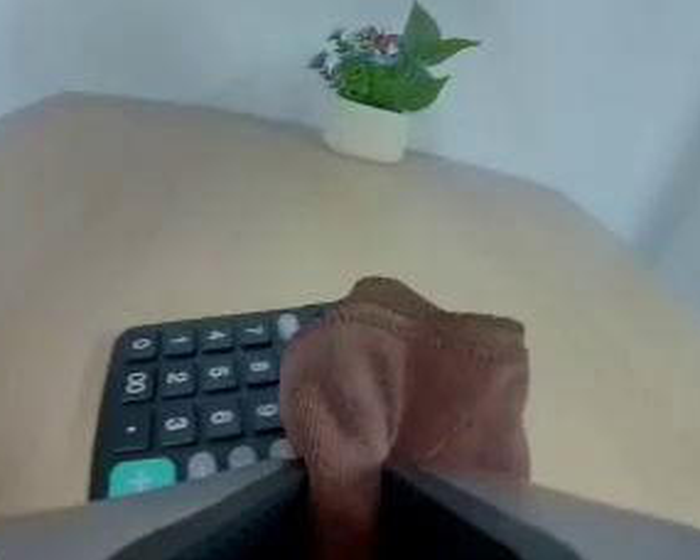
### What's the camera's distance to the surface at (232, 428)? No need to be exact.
Approximately 128 millimeters.

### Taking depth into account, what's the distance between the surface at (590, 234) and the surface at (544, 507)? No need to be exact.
About 611 millimeters apart.

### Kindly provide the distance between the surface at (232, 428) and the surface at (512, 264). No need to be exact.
I get 324 millimeters.

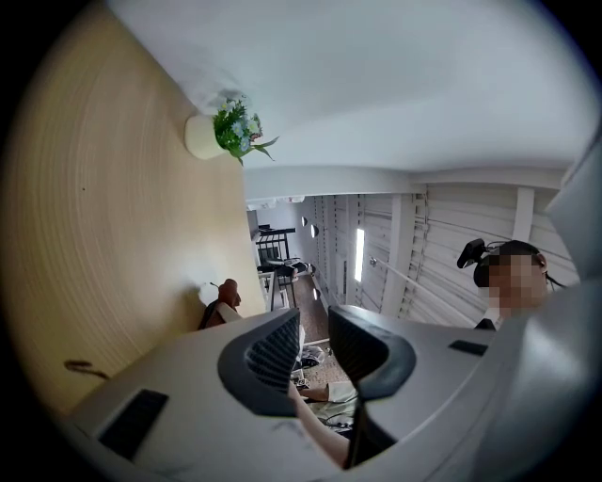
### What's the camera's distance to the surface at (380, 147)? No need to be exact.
Approximately 726 millimeters.

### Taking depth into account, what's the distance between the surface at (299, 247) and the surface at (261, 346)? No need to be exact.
About 5240 millimeters apart.

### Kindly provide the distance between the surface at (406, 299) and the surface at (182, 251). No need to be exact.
I get 3071 millimeters.

